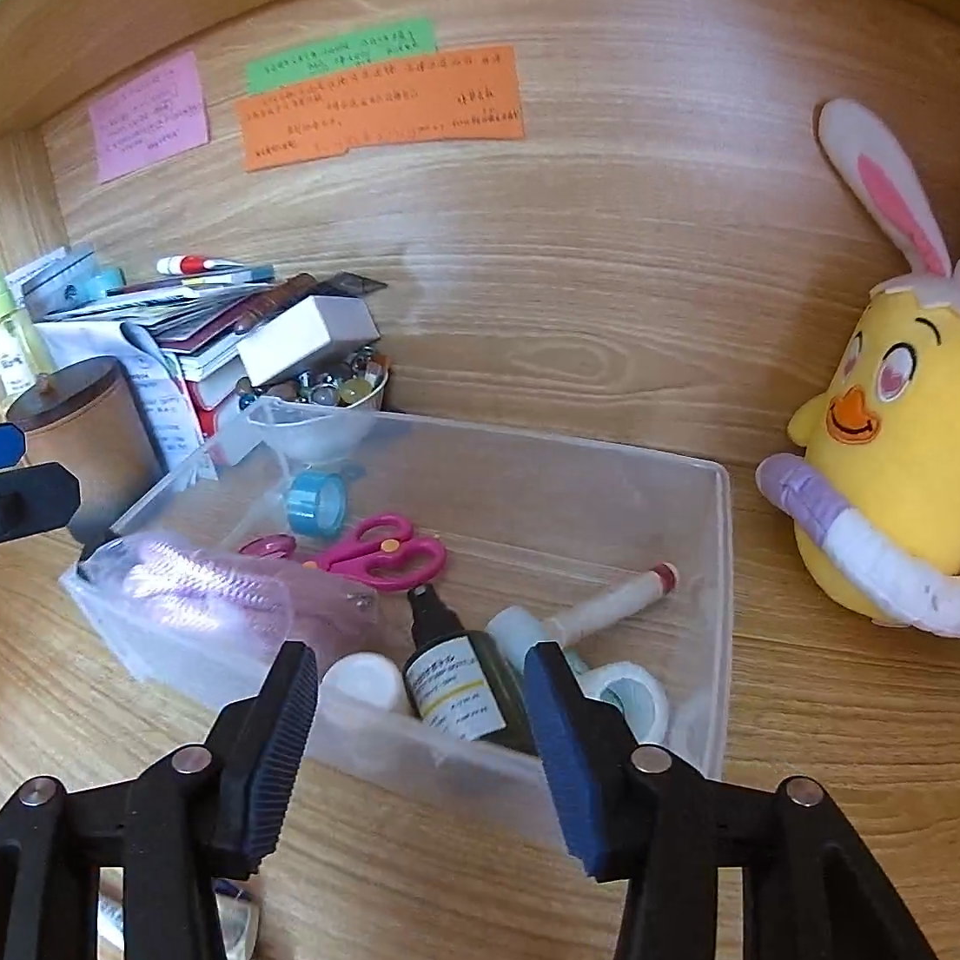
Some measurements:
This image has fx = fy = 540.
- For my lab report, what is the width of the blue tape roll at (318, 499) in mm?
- ~36 millimetres
